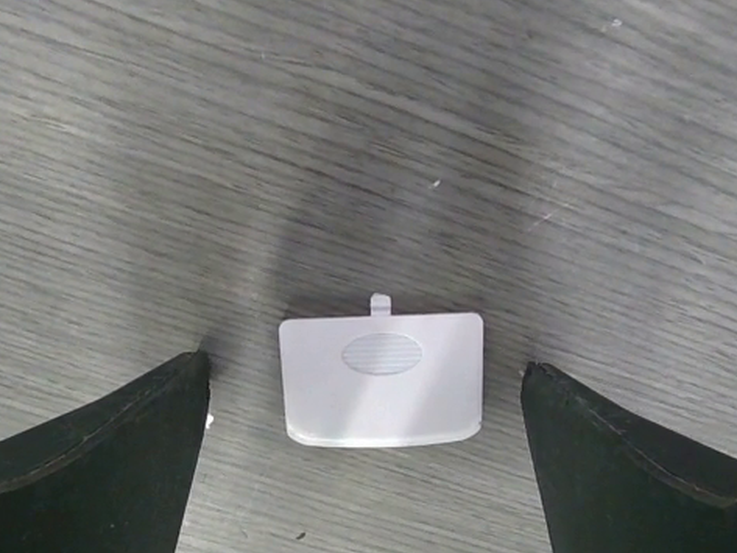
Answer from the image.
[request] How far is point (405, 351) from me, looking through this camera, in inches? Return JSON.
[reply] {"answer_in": 5.8}
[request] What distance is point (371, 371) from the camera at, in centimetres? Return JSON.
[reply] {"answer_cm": 15.0}
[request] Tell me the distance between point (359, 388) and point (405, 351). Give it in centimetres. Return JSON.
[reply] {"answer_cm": 1.6}
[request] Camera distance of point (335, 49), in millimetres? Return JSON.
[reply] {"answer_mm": 128}
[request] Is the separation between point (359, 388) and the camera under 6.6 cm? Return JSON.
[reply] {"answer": false}
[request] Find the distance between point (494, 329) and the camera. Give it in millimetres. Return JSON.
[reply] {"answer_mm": 149}
